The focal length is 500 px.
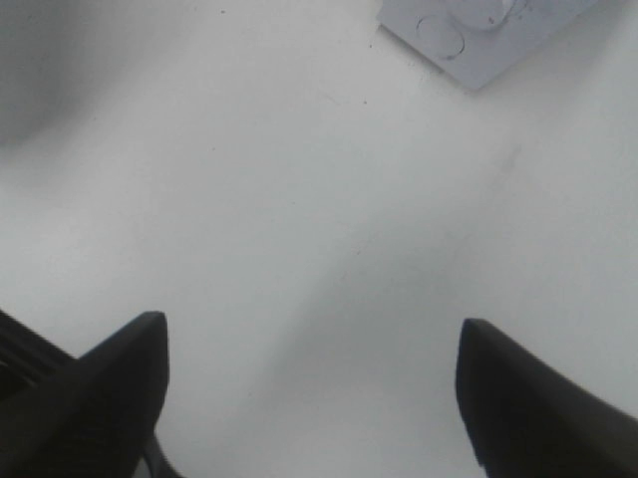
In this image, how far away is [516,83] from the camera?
1.297 ft

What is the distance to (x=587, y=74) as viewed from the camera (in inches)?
16.13

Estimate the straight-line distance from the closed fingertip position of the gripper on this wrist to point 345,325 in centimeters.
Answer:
22.9

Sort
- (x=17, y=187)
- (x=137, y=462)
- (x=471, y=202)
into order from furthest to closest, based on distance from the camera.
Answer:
(x=471, y=202), (x=17, y=187), (x=137, y=462)

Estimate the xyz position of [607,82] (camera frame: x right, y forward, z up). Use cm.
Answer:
(23.5, 41.2, 11.4)

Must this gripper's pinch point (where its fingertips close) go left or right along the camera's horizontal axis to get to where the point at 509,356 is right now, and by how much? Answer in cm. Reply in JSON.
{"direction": "right", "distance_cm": 3.7}

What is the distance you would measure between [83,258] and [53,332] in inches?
1.91

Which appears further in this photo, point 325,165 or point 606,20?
point 606,20

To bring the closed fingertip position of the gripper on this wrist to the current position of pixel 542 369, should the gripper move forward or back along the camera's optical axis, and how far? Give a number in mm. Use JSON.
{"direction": "back", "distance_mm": 26}

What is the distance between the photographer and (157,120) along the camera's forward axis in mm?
341

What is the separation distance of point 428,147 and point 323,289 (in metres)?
0.133

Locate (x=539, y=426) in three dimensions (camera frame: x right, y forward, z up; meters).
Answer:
(0.038, 0.088, -0.036)

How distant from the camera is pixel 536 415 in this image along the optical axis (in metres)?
0.089

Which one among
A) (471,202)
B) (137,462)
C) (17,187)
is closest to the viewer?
(137,462)

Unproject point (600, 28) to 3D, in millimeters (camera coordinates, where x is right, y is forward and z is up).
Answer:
(233, 418, 160)

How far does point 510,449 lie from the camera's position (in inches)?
3.86

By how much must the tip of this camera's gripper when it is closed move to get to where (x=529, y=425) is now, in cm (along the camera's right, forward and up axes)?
(3.8, -2.9, -0.6)

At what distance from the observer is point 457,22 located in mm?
304

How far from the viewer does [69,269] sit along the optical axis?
0.321 m

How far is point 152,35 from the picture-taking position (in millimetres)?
348

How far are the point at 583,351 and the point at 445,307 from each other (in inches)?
4.46

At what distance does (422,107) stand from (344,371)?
20.3 cm

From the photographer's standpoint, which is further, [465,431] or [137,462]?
[465,431]

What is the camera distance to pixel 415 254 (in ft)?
1.186

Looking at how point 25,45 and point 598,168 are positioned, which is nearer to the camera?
point 25,45

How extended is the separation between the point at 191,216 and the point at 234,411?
0.131 m

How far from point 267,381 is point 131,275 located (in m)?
0.114
